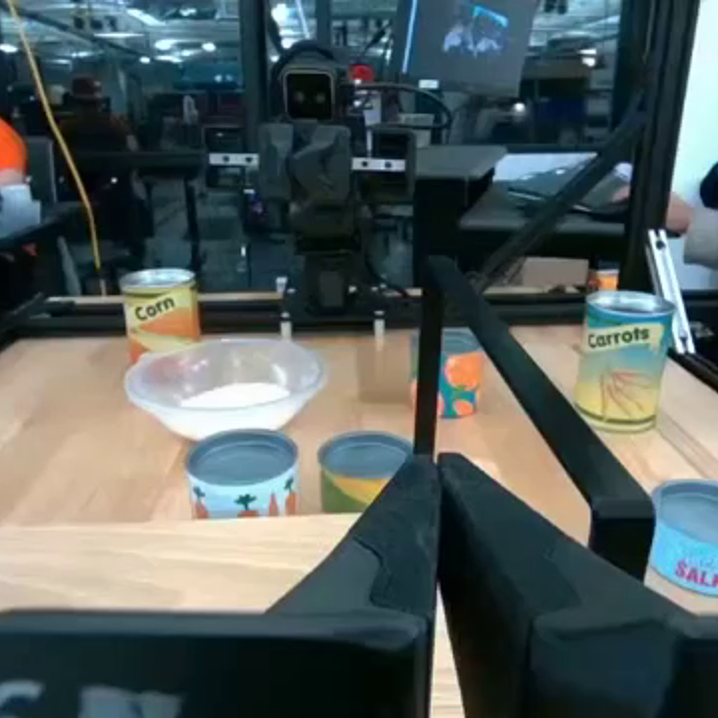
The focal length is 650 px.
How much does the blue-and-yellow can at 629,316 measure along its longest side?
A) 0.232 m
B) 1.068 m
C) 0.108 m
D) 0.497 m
C
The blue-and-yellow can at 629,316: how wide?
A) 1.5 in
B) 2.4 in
B
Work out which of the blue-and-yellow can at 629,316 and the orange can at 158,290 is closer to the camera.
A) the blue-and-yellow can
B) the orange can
A
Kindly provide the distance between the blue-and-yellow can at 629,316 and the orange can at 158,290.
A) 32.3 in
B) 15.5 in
B
